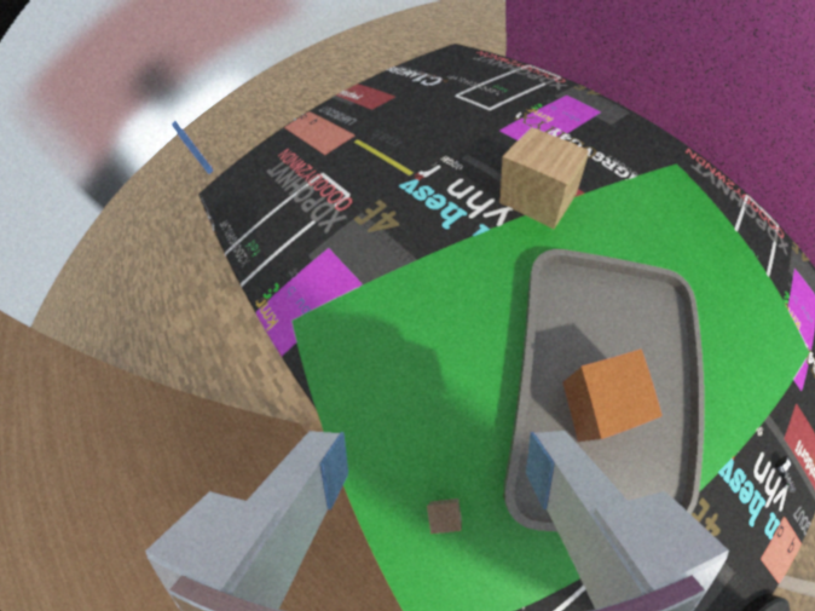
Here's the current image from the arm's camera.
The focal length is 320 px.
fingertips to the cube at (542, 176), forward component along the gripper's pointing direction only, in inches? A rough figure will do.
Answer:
It's 4 in.
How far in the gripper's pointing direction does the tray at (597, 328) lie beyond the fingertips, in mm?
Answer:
Roughly 91 mm ahead of the tips.
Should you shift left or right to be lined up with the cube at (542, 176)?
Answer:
Right, as far as I can tell.
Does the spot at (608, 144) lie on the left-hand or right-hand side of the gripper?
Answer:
My answer: right.
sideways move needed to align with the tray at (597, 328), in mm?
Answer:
Estimate: 113 mm to the right.
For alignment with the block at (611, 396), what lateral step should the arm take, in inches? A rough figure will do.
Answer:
Probably 4 in to the right.
